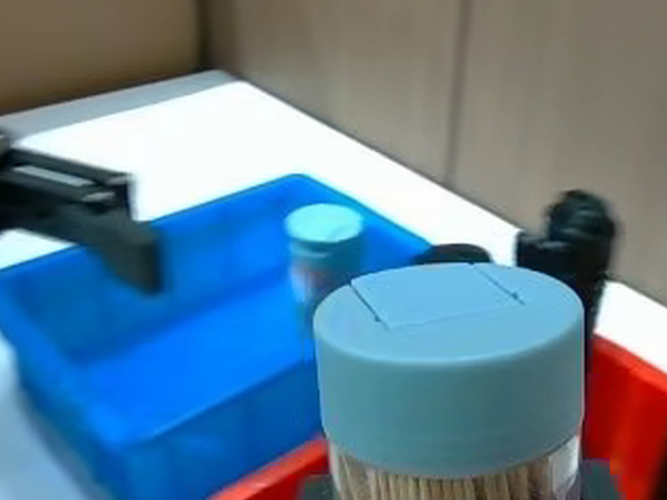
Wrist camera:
> distance from the blue box at <168, 344> to point <407, 251>, in cm?
16.9 cm
> Distance of the held jar at <449, 448> from the lens, in cm?
12.3 cm
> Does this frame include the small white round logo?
No
> Along the viewing direction, how far away is point <538, 251>, in cm?
40.9 cm
